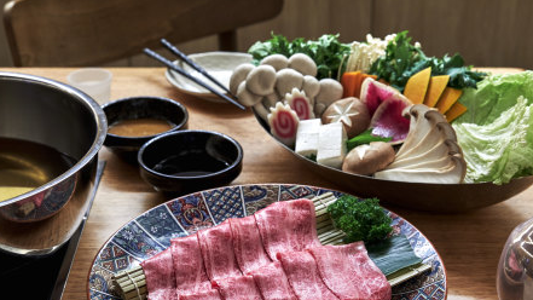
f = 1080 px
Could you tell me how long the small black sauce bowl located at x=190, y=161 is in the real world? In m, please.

Roughly 0.110m

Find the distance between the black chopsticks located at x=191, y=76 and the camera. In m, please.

Roughly 1.284m

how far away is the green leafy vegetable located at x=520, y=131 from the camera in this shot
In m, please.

Roughly 1.036m

